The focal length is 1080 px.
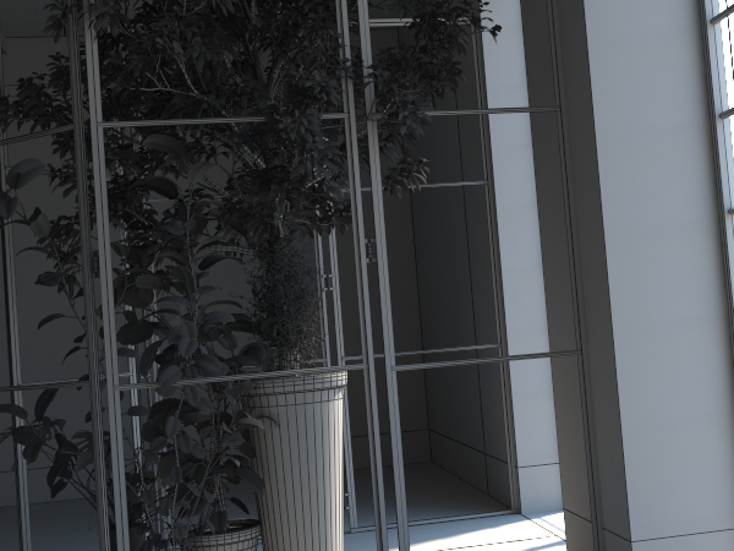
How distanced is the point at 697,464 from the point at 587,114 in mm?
1586

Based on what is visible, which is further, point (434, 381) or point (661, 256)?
point (434, 381)

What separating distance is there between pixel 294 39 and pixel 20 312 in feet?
18.6

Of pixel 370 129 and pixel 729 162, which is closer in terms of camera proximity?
pixel 729 162

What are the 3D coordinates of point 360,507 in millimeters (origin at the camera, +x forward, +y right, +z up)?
(8162, -46, -1734)

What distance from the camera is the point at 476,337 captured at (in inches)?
323

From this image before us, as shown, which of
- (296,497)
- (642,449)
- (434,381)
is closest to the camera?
(642,449)

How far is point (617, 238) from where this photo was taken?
4573 millimetres

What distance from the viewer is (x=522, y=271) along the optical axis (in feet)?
23.9

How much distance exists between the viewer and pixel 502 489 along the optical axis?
7.71 m

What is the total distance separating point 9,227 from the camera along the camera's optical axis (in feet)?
18.5

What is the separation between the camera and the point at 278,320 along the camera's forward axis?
18.2 feet

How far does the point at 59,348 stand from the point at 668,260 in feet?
23.4

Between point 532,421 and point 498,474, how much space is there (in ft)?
2.39

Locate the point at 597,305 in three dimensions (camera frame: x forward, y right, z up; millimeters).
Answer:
(4718, 1016, -133)

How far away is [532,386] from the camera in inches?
286

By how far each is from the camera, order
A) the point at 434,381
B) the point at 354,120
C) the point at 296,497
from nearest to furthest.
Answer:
the point at 354,120, the point at 296,497, the point at 434,381

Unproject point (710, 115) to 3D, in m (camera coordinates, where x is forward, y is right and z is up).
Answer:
(4.65, 1.51, 0.70)

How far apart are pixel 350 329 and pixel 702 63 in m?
6.39

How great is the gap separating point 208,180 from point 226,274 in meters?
5.01

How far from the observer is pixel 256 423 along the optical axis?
17.2 ft

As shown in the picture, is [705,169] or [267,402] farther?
[267,402]

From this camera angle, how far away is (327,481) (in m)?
5.52
